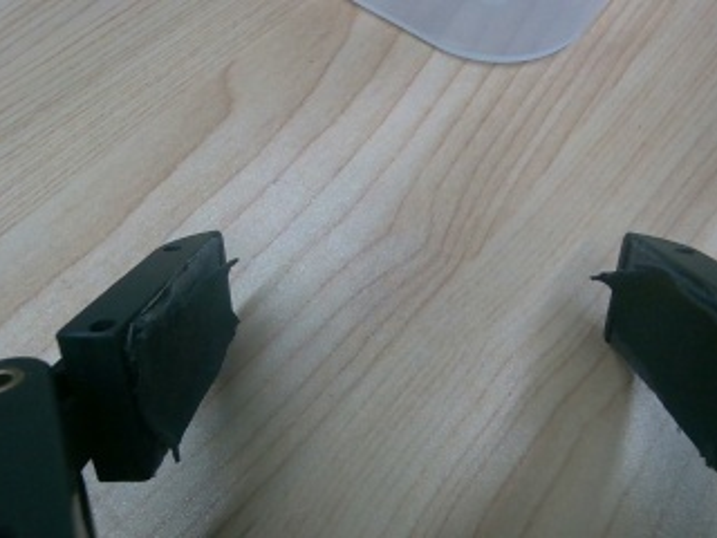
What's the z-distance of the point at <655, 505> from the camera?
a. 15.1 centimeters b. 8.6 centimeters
b
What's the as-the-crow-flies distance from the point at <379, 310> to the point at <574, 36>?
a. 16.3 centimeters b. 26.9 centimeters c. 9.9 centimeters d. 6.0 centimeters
c
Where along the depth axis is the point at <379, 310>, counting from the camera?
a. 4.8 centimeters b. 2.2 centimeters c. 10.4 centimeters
c
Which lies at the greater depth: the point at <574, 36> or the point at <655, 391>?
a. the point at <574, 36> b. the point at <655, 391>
a
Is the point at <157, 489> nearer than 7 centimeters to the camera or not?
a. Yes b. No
b
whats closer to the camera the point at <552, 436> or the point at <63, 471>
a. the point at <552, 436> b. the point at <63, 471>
b
